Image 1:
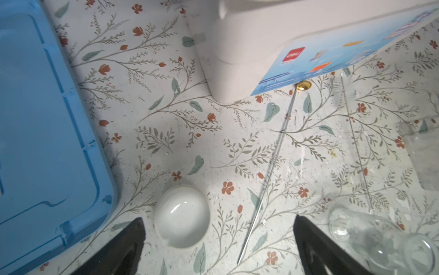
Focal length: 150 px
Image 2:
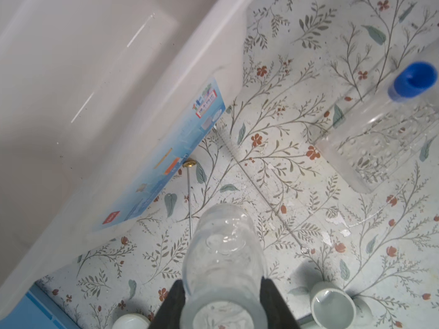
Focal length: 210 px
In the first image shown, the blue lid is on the left.
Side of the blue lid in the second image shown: right.
